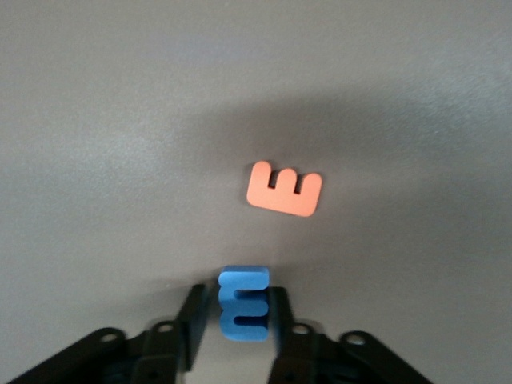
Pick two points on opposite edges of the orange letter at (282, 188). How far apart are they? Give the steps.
Physical size ≈ 3.1 cm
Edge pixels: (250, 181), (318, 197)
Size in the image = √((318 - 250)² + (197 - 181)²) = 70 px
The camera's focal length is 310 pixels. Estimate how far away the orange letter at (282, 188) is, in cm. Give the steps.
Depth = focal length × physical size / size in the image = 310 × 3.1 / 70 = 13.7 cm
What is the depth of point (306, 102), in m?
0.139
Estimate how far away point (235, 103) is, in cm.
14.0
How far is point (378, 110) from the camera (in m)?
0.139
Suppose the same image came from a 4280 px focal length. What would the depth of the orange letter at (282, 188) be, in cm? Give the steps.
Depth = focal length × physical size / size in the image = 4280 × 3.1 / 70 = 189.5 cm
